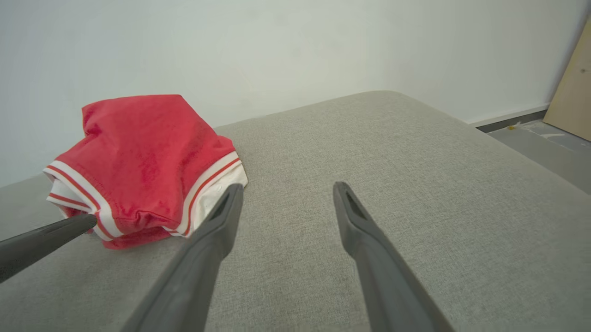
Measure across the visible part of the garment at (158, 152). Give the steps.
Real span ≈ 15.4 cm
Endpoints: (97, 221), (195, 112)
Span in the image = √((195 - 97)² + (221 - 112)²) = 147 px
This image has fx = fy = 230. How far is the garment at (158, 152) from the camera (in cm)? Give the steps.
Distance = focal length × real span / span in the image = 230 × 15.4 / 147 = 24.1 cm
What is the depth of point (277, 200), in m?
0.26
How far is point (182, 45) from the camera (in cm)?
54.9
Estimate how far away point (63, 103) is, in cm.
55.8
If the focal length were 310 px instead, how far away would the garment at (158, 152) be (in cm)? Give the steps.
Distance = focal length × real span / span in the image = 310 × 15.4 / 147 = 32.5 cm
